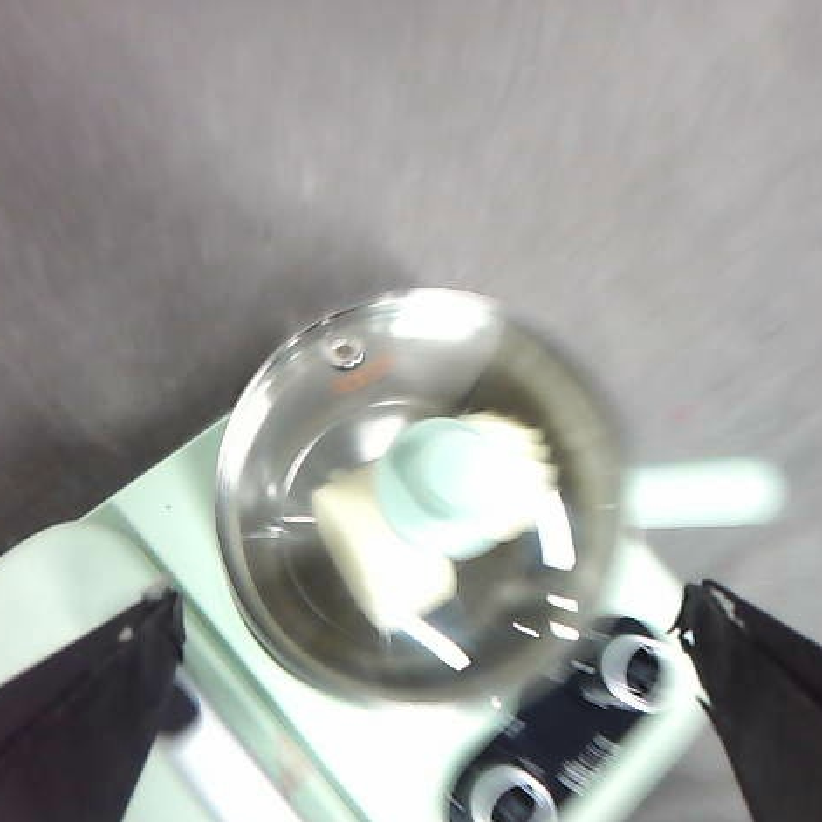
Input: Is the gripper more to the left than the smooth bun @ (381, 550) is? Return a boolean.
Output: False
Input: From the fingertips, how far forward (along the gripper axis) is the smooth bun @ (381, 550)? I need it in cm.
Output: ~14.9 cm.
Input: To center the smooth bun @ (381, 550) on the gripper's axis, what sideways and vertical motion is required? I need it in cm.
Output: Left by 2.1 cm, down by 7.5 cm.
